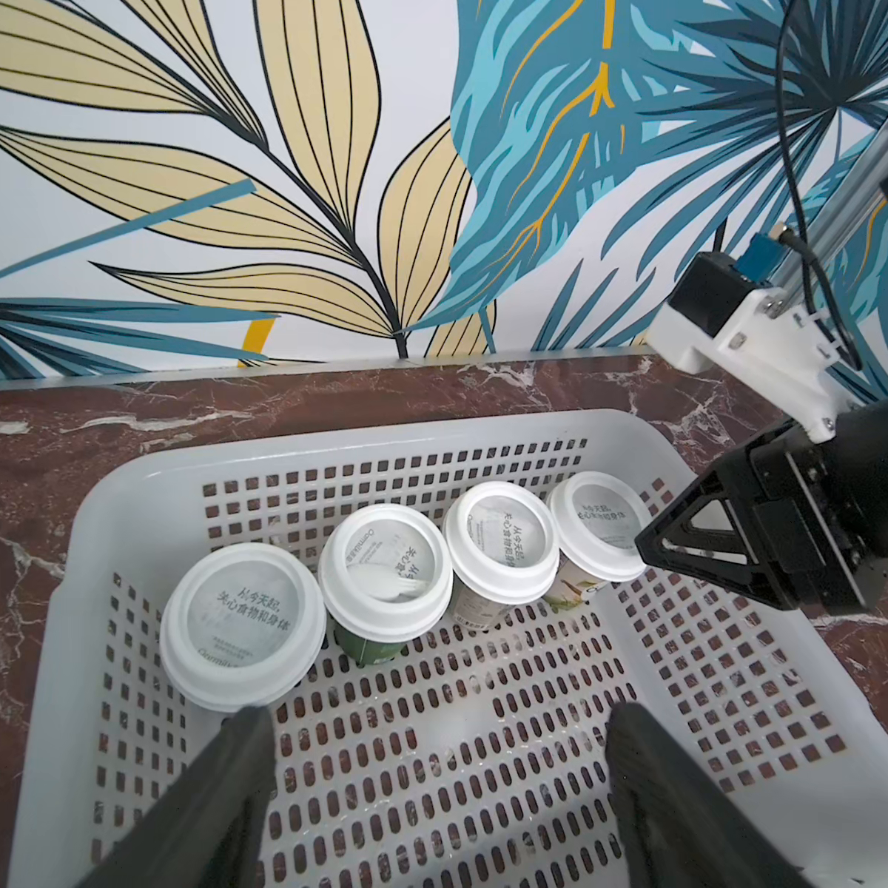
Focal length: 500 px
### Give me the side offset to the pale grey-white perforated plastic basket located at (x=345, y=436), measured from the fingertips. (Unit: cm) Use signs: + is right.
-5.3

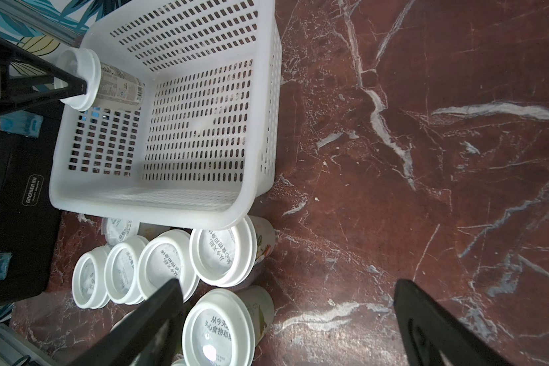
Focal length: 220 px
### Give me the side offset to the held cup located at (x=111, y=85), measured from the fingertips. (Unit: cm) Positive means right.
-23.7

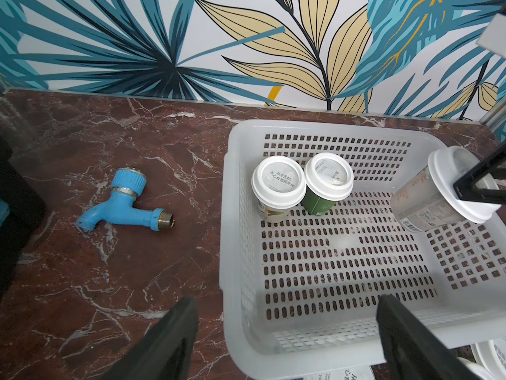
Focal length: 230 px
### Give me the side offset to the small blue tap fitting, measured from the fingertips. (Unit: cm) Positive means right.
-21.3

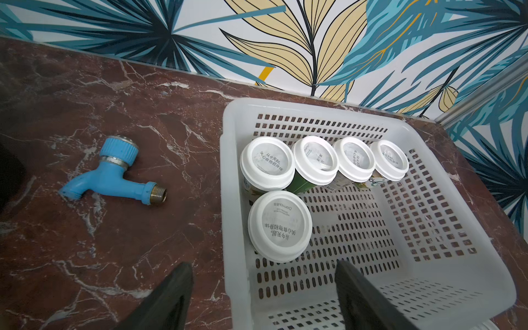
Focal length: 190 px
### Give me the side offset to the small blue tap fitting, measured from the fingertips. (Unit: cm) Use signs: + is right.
-18.7

